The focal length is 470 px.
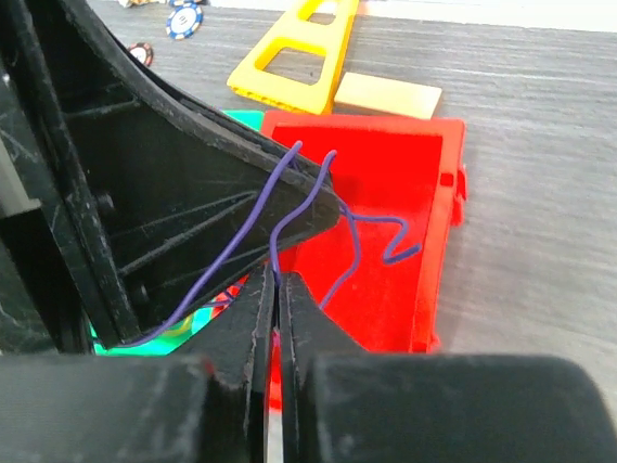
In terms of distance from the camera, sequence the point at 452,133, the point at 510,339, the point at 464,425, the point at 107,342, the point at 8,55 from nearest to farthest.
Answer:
the point at 464,425, the point at 8,55, the point at 107,342, the point at 452,133, the point at 510,339

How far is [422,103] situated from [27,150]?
0.949 feet

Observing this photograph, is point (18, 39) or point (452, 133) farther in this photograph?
point (452, 133)

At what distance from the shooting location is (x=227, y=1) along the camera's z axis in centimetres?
44.5

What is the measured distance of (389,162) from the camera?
29.3cm

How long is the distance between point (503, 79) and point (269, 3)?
22.1 centimetres

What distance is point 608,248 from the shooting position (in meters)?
0.283

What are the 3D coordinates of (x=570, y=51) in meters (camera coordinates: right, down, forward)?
(0.177, -0.122, 0.322)

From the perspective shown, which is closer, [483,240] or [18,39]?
[18,39]

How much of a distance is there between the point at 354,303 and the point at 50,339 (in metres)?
0.238

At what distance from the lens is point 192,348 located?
0.082 metres

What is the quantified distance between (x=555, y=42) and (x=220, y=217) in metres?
0.302

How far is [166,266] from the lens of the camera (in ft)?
0.422

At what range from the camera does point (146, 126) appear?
109 millimetres

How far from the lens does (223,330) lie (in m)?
0.093

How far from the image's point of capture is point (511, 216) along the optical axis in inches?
12.02

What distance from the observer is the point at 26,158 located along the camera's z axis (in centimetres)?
8.5

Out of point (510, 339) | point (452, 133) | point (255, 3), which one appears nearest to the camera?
point (452, 133)

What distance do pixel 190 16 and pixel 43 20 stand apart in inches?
15.91

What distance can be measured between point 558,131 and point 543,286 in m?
0.102

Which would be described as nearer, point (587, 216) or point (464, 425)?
point (464, 425)

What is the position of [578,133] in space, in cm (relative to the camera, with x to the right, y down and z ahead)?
(17.2, -6.2, 30.6)

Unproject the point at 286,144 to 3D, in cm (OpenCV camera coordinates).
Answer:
(-1.4, -5.5, 29.6)
